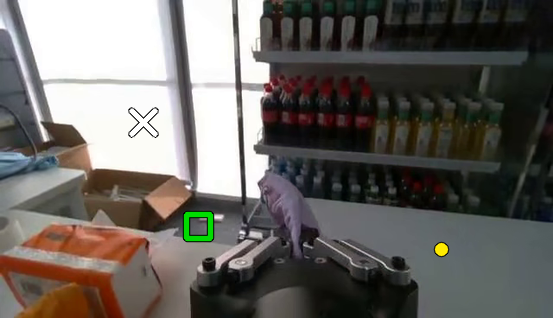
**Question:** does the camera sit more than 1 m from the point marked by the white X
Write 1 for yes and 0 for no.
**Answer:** 1

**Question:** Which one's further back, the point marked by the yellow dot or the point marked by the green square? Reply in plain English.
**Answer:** I think the point marked by the green square.

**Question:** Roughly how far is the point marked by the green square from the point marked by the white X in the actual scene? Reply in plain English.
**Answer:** Looks like 0.83 m.

